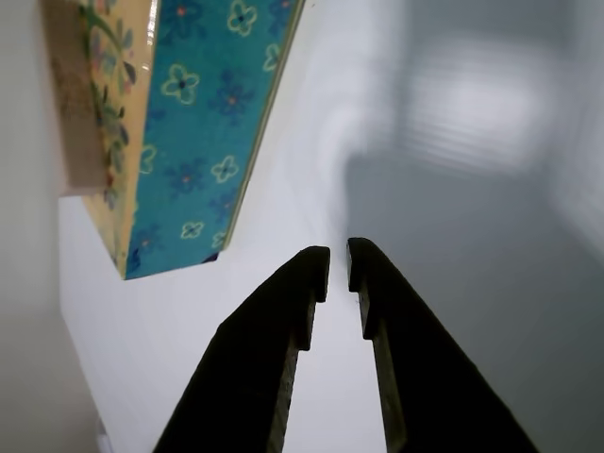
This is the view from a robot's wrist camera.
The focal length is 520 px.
Prompt: distance from camera to the spot at pixel <479, 89>?
[A] 9.8 centimetres [B] 14.3 centimetres
Response: [B]

Prompt: Depth-wise, which is further back, the spot at pixel <549, 121> or the spot at pixel <444, 233>?
[A] the spot at pixel <549, 121> [B] the spot at pixel <444, 233>
Response: [B]

Prompt: How far away from the viewer does the spot at pixel <554, 336> sit?
[A] 27.5 centimetres [B] 13.2 centimetres
Response: [B]

Prompt: In this picture, how far from the camera is the spot at pixel <499, 346>?
[A] 24.8 centimetres [B] 14.5 centimetres [C] 8.5 centimetres
Response: [B]

Prompt: depth from camera for the spot at pixel <566, 298>
[A] 7.6 centimetres [B] 13.0 centimetres
Response: [B]

